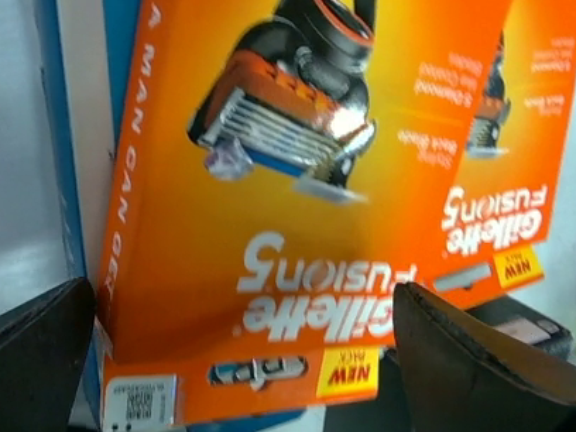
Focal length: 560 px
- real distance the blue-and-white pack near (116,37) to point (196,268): 5.9 centimeters.
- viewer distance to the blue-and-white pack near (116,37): 13.2 centimeters.
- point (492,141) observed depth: 23.0 centimeters.
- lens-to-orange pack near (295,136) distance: 14.0 centimeters.
